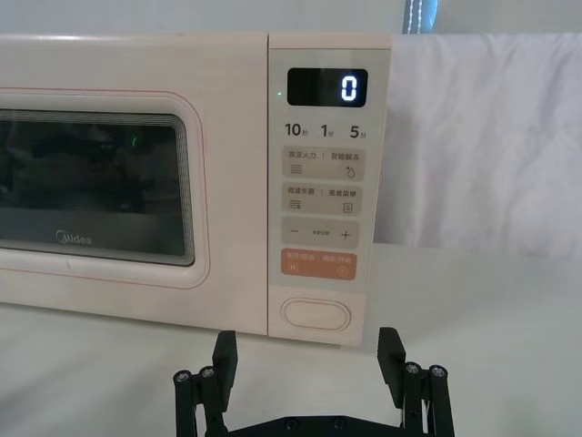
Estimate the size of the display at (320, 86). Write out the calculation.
Real span ≈ 5.1 cm
Opposite edges: (287, 86), (365, 88)
Span in pixels = √((365 - 287)² + (88 - 86)²) = 78 px
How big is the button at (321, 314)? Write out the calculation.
Real span ≈ 5.7 cm
Opposite edges: (281, 310), (350, 317)
Span in pixels = √((350 - 281)² + (317 - 310)²) = 69 px
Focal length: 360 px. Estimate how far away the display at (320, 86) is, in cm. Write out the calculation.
Distance = focal length · real span / span in pixels = 360 · 5.1 / 78 = 23.5 cm
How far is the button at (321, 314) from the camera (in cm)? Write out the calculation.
Distance = focal length · real span / span in pixels = 360 · 5.7 / 69 = 29.7 cm
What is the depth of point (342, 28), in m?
0.71
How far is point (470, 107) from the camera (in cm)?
54.0
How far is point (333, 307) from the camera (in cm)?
29.0
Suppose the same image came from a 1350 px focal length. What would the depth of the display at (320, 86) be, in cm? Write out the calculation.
Distance = focal length · real span / span in pixels = 1350 · 5.1 / 78 = 88.3 cm
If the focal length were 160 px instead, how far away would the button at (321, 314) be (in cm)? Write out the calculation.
Distance = focal length · real span / span in pixels = 160 · 5.7 / 69 = 13.2 cm
